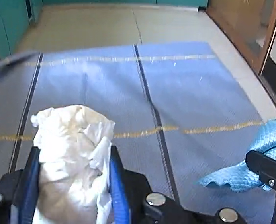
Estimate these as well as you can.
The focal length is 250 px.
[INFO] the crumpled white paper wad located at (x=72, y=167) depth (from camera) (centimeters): 10.1
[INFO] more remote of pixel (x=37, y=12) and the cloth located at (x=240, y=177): pixel (x=37, y=12)
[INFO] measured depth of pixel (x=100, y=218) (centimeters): 10.0
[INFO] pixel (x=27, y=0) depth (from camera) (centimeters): 123.9
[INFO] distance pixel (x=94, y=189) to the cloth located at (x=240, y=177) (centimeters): 14.4
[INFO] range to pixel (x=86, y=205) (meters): 0.099
